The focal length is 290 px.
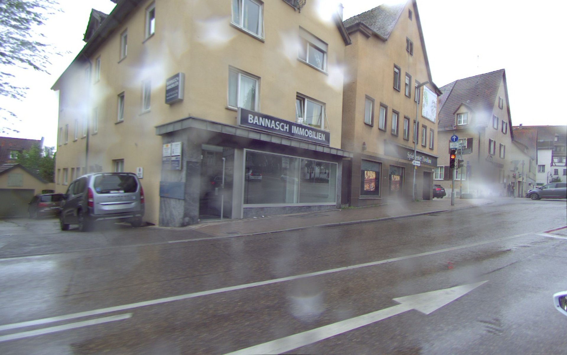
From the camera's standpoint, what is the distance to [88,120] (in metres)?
17.1

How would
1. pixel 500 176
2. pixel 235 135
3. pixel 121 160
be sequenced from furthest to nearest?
pixel 500 176 → pixel 121 160 → pixel 235 135

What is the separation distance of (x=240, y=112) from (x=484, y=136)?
116ft

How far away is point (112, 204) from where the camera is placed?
927 centimetres

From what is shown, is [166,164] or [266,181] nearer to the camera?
[166,164]

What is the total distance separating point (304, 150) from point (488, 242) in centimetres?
760

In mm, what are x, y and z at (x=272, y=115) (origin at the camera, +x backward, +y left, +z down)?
(-10995, 516, -2334)

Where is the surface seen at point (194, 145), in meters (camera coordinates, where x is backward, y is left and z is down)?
(-9.03, 2.84, -1.02)

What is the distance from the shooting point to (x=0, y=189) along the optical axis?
2265 cm

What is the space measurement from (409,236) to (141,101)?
10936 millimetres

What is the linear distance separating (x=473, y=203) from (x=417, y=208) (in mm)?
5842

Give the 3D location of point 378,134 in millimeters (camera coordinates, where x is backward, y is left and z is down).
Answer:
(-17928, -5714, -2697)

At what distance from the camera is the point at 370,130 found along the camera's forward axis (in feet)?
56.6

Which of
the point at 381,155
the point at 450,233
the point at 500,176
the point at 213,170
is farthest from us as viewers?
the point at 500,176

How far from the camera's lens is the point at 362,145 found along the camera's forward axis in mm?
16278

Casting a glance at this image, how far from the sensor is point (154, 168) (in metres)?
10.4

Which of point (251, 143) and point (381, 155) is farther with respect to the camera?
point (381, 155)

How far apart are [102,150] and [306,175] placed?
10680mm

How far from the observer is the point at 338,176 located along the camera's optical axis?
14.9 m

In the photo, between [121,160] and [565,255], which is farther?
[121,160]

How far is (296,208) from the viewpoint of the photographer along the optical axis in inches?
494

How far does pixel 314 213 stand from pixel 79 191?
7866 millimetres

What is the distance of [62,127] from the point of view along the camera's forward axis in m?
22.9
